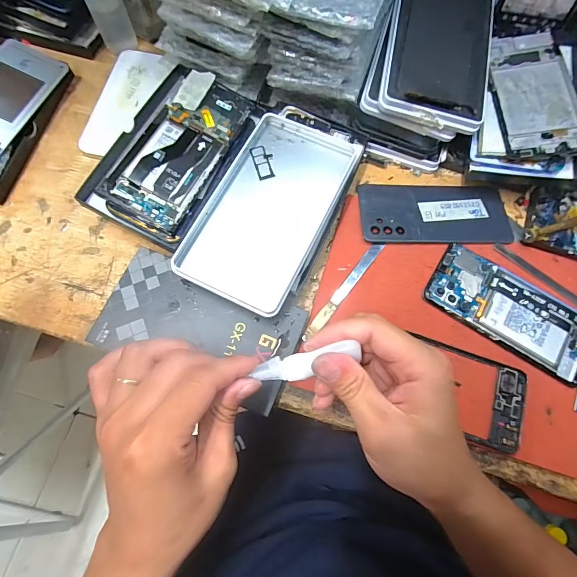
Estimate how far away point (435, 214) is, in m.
0.37
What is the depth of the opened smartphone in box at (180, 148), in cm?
33.2
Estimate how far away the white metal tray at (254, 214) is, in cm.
32.5
